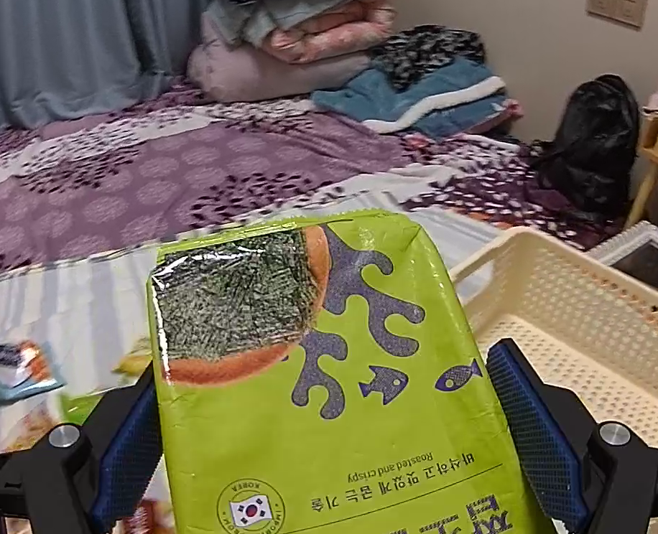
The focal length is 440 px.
1. Which is further off, the blue packet at column 7, row 369 or the large green seaweed bag at column 341, row 441?
The blue packet.
2. does point column 162, row 309 sit closer to the lens than point column 615, row 323 does
(Y/N)
Y.
3. Not the pixel distance, the real one: how far is the large green seaweed bag at column 341, row 441 from the cream basket at column 592, row 326 (mm)? A rough figure will do.
393mm.
4. how far away is the cream basket at column 592, row 326 from the camera in this shot
Give it in mm. A rough figure will do.
387mm.
5. Report the depth value at point column 103, row 283. Give it in mm. A rough figure will do.
612mm.
6. Camera-wise, point column 652, row 245 or point column 100, row 35, which is closer?
Point column 652, row 245.
7. What is the distance between point column 162, row 309 and the blue packet at column 7, row 369, measured point to point (mm)? A rough figure will do.
391mm.
